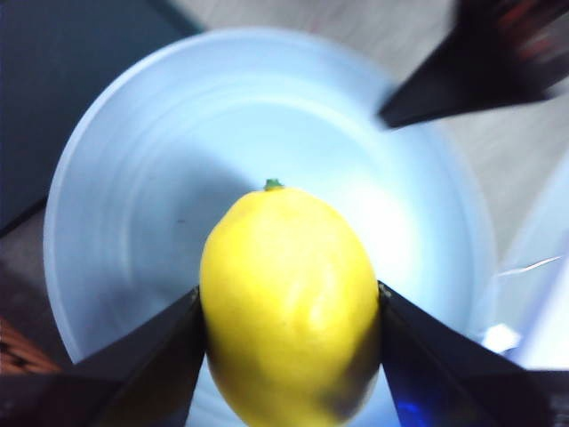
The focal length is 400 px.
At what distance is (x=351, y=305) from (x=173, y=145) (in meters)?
0.139

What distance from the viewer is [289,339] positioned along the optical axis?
0.097 metres

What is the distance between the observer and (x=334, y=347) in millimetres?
99

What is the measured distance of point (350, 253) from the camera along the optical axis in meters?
0.110

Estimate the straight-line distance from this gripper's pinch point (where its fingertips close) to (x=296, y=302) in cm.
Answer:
3.6

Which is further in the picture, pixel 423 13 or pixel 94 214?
pixel 423 13

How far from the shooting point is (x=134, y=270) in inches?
7.57

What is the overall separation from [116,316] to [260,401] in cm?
10.6

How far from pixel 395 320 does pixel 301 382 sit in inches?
1.14

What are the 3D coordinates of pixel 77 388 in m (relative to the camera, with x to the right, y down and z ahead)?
(-0.033, 0.027, 0.063)

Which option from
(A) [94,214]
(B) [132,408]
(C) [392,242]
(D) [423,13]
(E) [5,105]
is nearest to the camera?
(B) [132,408]

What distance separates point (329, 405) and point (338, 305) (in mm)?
26

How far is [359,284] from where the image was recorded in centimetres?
10.8

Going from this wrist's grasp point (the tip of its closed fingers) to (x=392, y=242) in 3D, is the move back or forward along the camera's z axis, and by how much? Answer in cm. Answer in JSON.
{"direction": "forward", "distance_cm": 10.2}

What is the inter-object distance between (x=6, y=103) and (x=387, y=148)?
9.65 inches

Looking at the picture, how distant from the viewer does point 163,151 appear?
20.2cm

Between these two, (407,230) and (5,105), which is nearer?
(407,230)

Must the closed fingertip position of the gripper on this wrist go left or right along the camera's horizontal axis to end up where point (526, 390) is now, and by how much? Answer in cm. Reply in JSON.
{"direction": "right", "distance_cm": 3.5}

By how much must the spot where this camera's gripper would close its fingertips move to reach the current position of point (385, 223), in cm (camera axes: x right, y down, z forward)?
(5.5, -2.1, 10.3)

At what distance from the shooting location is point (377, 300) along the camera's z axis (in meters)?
0.117

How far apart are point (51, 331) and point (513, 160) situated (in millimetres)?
384

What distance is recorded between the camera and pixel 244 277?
0.332ft

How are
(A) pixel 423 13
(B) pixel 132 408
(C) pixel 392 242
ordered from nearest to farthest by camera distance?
(B) pixel 132 408 → (C) pixel 392 242 → (A) pixel 423 13

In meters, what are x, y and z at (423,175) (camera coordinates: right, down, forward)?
(0.078, -0.023, 0.237)

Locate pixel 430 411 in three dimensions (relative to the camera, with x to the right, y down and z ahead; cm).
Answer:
(3.1, 4.4, 9.0)

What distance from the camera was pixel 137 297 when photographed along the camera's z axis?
0.191 m

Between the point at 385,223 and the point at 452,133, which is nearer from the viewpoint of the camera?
the point at 385,223
